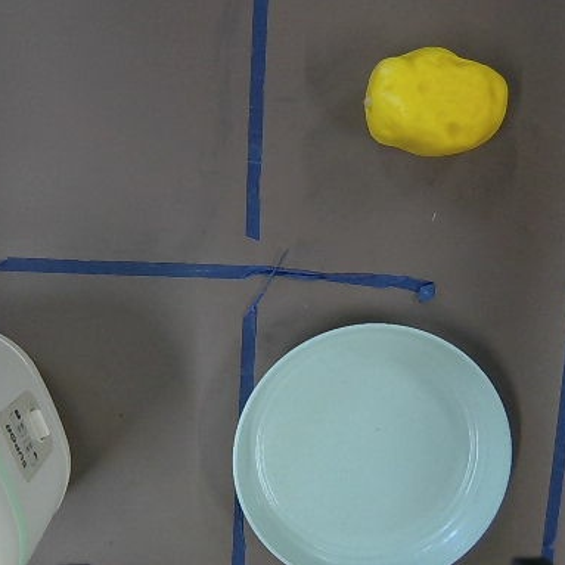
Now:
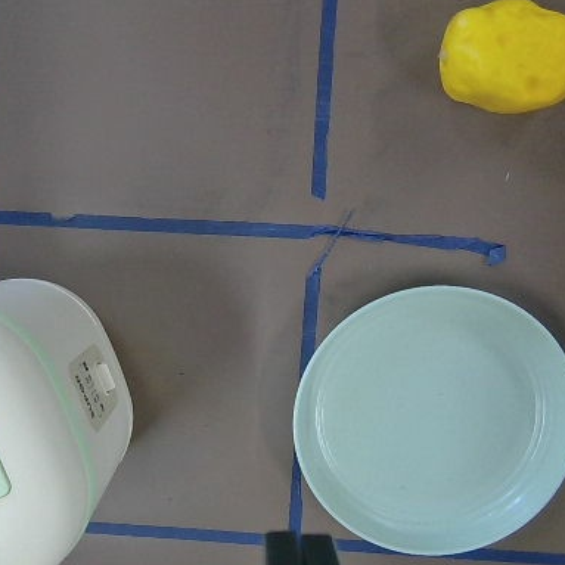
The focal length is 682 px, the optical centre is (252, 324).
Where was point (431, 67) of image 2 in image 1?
[357, 112]
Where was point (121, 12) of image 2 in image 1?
[53, 58]
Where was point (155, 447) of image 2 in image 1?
[95, 491]
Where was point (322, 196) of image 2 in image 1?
[256, 237]
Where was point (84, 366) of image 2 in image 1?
[16, 414]
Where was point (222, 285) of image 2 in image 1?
[159, 326]
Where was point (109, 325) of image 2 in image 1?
[45, 368]
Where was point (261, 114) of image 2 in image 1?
[194, 157]
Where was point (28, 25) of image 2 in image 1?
out of view
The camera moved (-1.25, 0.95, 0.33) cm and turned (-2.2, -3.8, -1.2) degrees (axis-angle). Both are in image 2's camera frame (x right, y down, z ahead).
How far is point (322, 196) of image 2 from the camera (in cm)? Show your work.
In image 1: (256, 237)
Lens distortion: small
With the camera's turn undone = (256, 237) rotated by (2.2, 3.8, 1.2) degrees = (304, 211)
Parallax in x = 304 - 322 = -18 px
Pixels from centre = 304 - 252 = 52 px
Depth = (focal length · move right - pixels from centre · move ahead) / parallax = (682 · (-1.25) - 52 · 0.33) / (-18) = (-852.5 - 17.16) / (-18) = -869.66 / (-18) = 48.3 cm
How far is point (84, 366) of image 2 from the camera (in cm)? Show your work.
In image 1: (16, 414)
Lens distortion: small
With the camera's turn undone = (16, 414) rotated by (2.2, 3.8, 1.2) degrees = (65, 382)
Parallax in x = 65 - 84 = -19 px
Pixels from centre = 65 - 252 = -187 px
Depth = (focal length · move right - pixels from centre · move ahead) / parallax = (682 · (-1.25) - (-187) · 0.33) / (-19) = (-852.5 - (-61.71)) / (-19) = -790.79 / (-19) = 41.6 cm
